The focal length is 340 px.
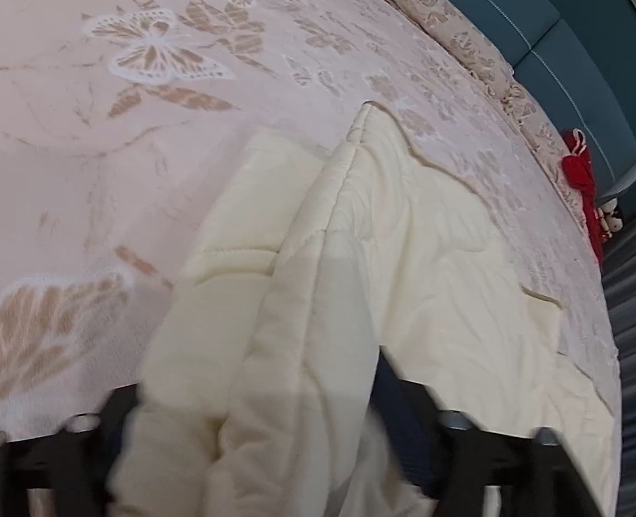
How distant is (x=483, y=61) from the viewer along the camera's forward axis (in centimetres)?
107.8

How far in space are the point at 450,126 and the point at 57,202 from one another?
1.784 feet

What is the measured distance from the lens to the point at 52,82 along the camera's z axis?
13.0 centimetres

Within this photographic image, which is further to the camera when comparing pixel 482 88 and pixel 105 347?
pixel 482 88

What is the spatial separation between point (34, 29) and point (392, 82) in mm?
432

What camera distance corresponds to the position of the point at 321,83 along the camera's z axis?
301mm

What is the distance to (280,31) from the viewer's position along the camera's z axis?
314 mm

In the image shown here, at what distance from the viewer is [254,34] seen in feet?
0.91

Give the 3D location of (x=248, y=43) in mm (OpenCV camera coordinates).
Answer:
(-56, -194, 262)

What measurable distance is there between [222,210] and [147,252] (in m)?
0.04

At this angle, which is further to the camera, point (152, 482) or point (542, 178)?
point (542, 178)

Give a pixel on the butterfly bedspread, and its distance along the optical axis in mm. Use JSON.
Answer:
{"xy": [44, 152], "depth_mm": 115}

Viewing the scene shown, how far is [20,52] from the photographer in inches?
4.73

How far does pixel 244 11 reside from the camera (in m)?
0.29

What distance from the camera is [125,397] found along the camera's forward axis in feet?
0.26

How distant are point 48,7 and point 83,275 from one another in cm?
22.9

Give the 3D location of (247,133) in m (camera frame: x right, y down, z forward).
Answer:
(-0.043, -0.079, 0.204)

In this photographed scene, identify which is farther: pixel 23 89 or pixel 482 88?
pixel 482 88
